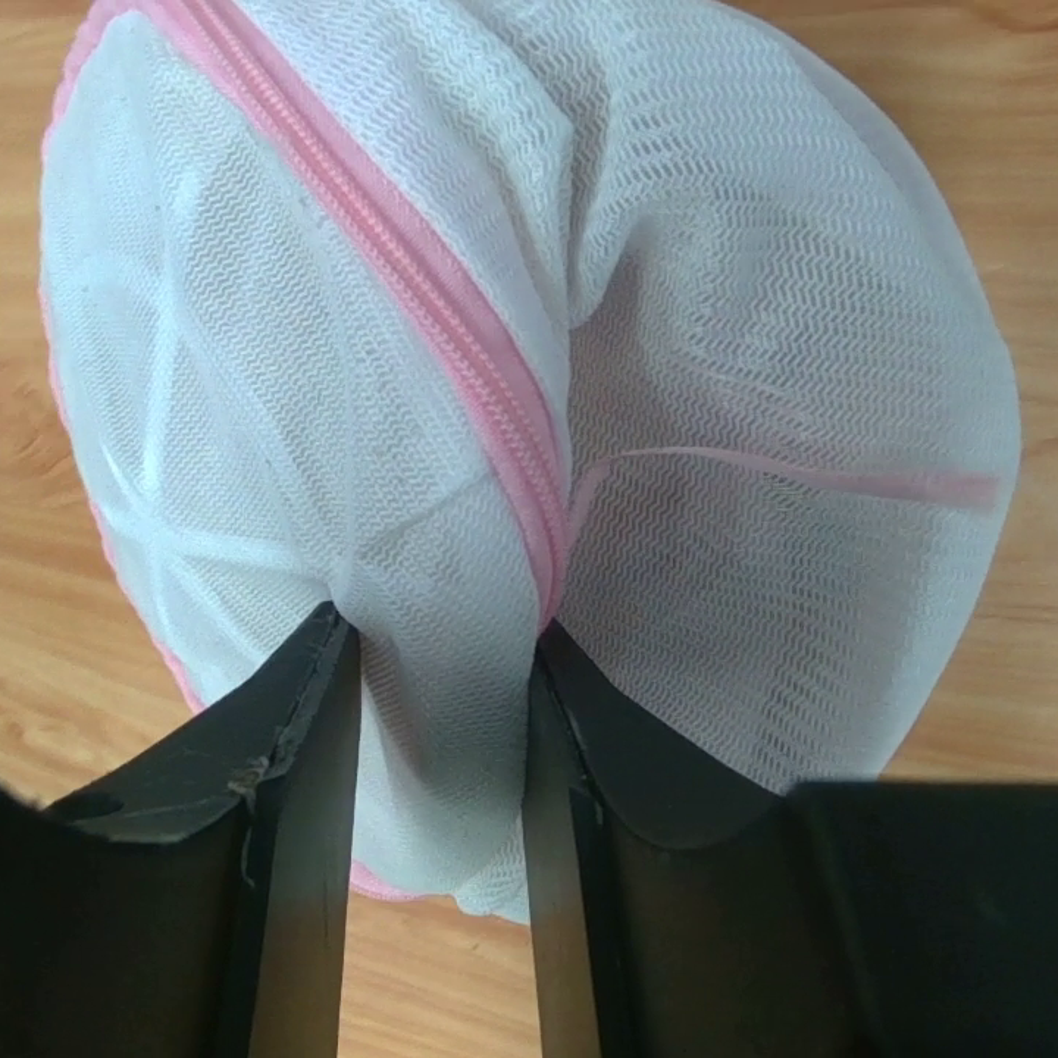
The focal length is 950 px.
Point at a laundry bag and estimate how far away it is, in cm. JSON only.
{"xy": [525, 335], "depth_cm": 11.6}
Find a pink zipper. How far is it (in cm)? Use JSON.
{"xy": [225, 46], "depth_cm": 11.7}
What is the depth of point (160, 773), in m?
0.08
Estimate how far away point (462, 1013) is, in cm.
22.3
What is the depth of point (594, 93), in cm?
12.0
